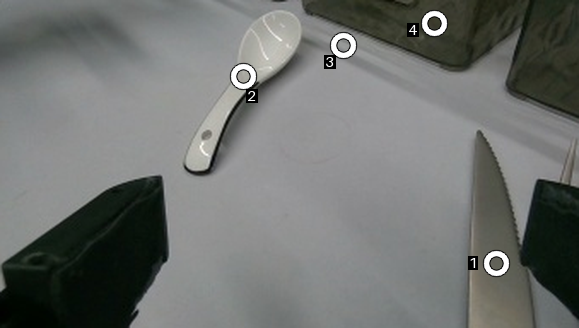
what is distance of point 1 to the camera Around 13.5 centimetres
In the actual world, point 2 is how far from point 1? Around 17.2 centimetres
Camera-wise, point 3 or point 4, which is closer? Point 4
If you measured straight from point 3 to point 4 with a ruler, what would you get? Around 6.6 centimetres
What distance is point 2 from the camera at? Around 23.4 centimetres
